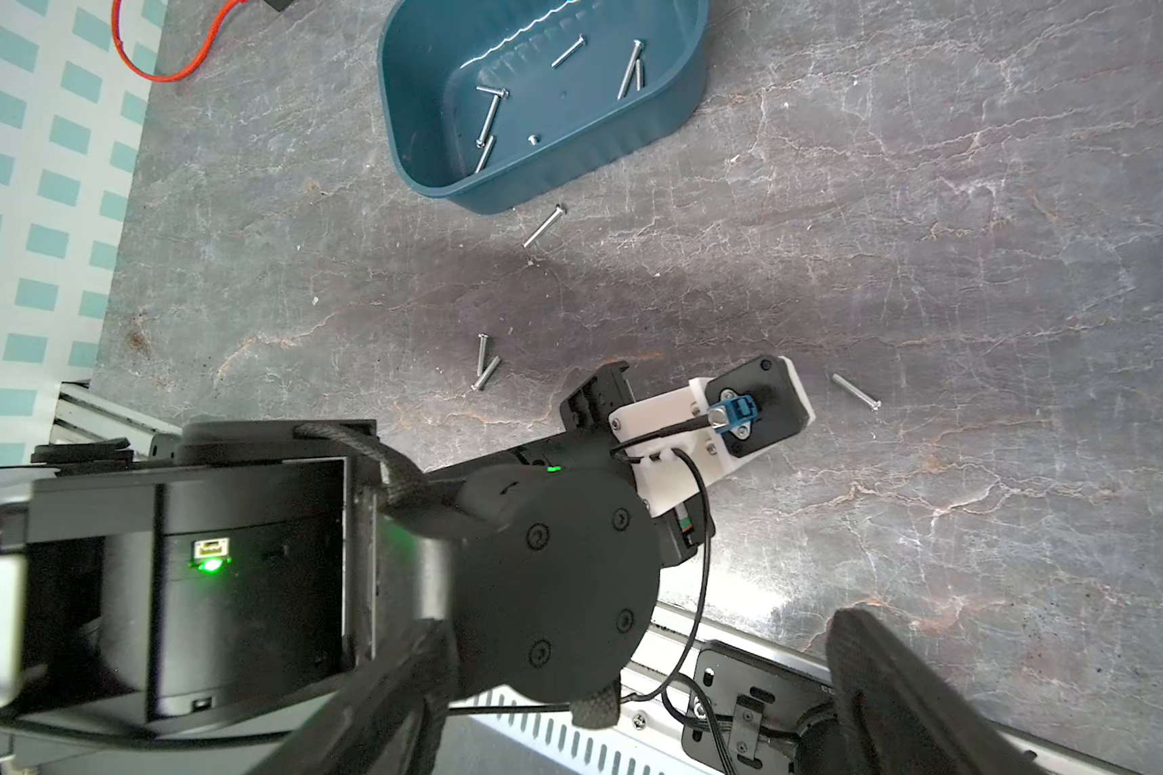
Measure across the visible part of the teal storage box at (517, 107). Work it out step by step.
Physical span ≈ 23.8 cm
Opposite edges: (383, 107), (695, 107)
Span in pixels = 695 - 383 = 312 px
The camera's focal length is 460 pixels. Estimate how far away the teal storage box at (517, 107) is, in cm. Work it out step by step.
Distance from the camera = focal length * physical span / span in pixels = 460 * 23.8 / 312 = 35.1 cm
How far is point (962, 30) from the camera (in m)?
0.292
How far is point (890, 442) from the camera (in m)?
0.289
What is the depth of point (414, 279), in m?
0.407
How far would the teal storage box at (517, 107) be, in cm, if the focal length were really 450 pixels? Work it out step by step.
Distance from the camera = focal length * physical span / span in pixels = 450 * 23.8 / 312 = 34.3 cm
